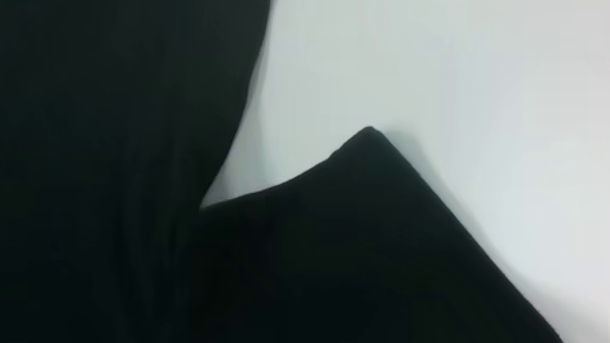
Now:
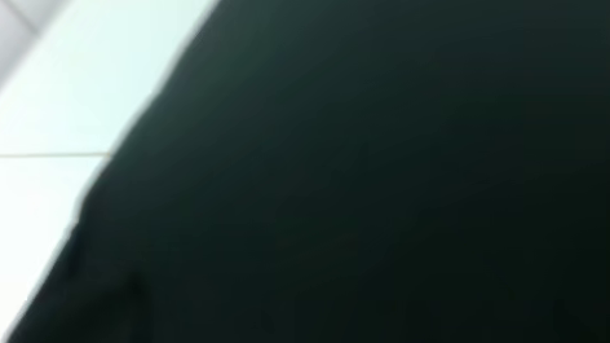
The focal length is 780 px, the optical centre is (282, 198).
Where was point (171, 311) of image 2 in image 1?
out of view
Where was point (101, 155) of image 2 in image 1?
out of view
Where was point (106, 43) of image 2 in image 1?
out of view
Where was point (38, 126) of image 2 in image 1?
out of view
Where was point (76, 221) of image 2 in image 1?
out of view
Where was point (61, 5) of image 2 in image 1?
out of view
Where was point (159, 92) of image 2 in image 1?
out of view
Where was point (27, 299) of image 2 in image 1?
out of view
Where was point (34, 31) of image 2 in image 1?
out of view
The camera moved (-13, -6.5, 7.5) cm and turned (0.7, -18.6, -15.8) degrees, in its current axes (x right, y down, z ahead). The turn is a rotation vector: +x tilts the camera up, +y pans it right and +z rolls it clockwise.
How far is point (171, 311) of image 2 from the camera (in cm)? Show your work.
In image 1: out of view, so can't triangulate
Depth: about 44.3 cm
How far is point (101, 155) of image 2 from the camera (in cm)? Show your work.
In image 1: out of view, so can't triangulate
Depth: about 62.5 cm
